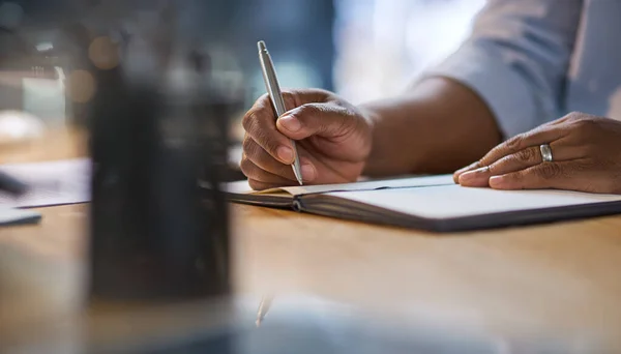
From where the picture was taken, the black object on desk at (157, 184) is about 526 mm away.
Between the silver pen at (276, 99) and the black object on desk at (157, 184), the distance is 337 mm.
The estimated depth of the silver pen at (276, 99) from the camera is 852 mm.
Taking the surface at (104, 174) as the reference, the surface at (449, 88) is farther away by 578 mm.
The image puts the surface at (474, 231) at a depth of 676 mm.
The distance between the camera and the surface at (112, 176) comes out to 534 mm.
